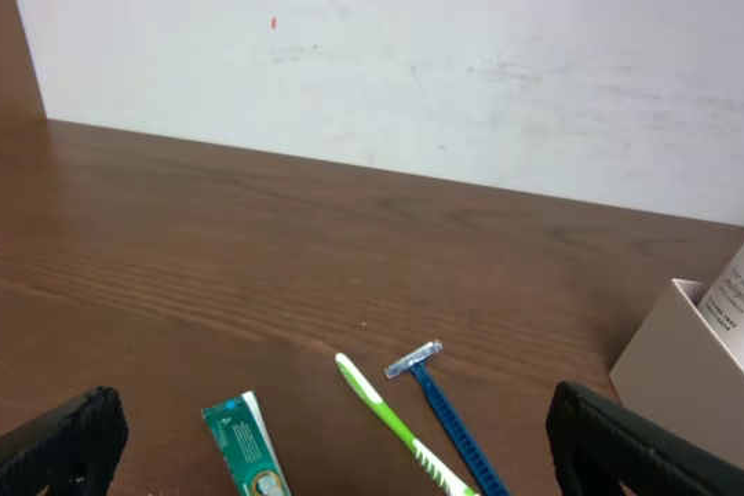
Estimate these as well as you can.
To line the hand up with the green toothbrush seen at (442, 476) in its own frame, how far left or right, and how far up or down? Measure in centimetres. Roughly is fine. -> To center the green toothbrush seen at (442, 476) on the tool axis, the gripper moves 6 centimetres to the right and 15 centimetres down.
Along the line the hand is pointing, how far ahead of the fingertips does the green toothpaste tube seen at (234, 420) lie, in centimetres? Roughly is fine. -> Approx. 12 centimetres.
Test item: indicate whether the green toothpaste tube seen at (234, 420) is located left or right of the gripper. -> Pretty sure it's left.
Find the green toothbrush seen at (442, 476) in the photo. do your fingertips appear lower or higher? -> The fingertips are higher in the photo.
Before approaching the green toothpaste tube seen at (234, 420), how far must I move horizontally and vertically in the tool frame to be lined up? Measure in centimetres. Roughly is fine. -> It's 5 centimetres to the left and 13 centimetres down.
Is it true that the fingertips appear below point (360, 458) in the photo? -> No.
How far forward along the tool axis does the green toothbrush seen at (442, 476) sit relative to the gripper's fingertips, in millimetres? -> About 94 millimetres, forward only.
